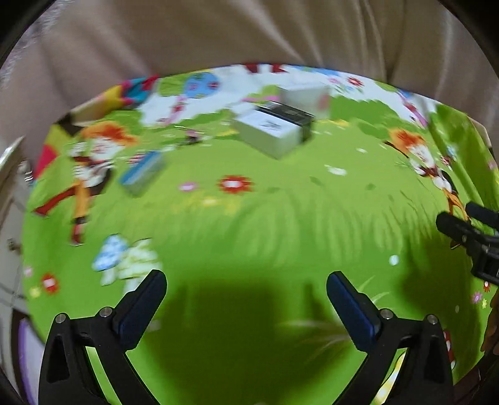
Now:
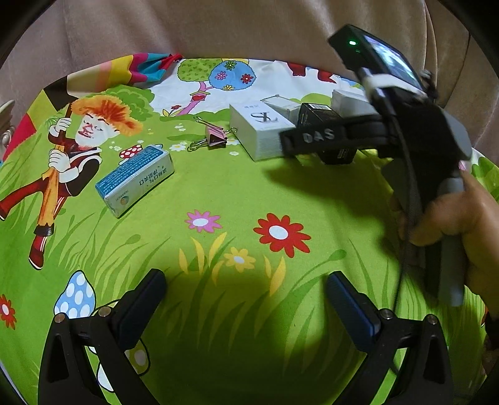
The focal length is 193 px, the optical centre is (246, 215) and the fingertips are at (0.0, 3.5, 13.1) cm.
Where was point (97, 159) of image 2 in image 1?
[112, 168]
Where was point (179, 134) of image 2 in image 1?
[168, 140]
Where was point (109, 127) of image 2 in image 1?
[115, 144]
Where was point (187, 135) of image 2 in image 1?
[175, 139]
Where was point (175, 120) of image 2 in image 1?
[163, 130]
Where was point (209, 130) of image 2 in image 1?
[189, 134]
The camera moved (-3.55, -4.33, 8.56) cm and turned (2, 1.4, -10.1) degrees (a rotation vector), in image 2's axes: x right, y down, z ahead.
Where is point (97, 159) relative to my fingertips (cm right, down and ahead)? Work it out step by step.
Match in image 1: (112, 168)
Lens distortion: too large to triangulate
Estimated depth ≈ 18.1 cm
Right of the camera ≈ -18.7 cm
Down from the camera ≈ -6.9 cm
Offset = (right, down, depth) - fingertips = (-18.7, -6.9, 18.1) - (0.0, 3.5, 13.1) = (-18.7, -10.4, 5.0) cm
Between the fingers? no
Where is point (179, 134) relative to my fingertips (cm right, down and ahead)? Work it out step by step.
Match in image 1: (168, 140)
Lens distortion: too large to triangulate
Estimated depth ≈ 22.1 cm
Right of the camera ≈ -8.6 cm
Down from the camera ≈ -10.3 cm
Offset = (right, down, depth) - fingertips = (-8.6, -10.3, 22.1) - (0.0, 3.5, 13.1) = (-8.6, -13.8, 9.0) cm
Between the fingers? no
